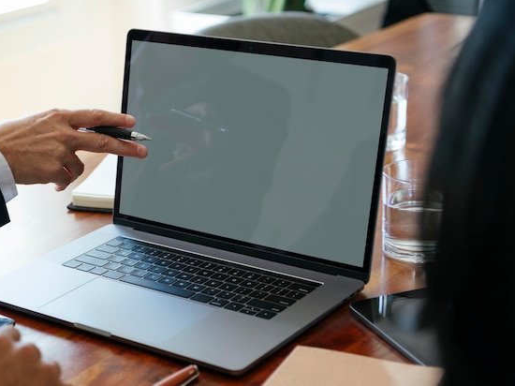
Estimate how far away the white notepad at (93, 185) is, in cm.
157.9
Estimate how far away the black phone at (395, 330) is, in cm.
128.9
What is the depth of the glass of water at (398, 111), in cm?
169.5
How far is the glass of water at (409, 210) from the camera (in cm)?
140.7
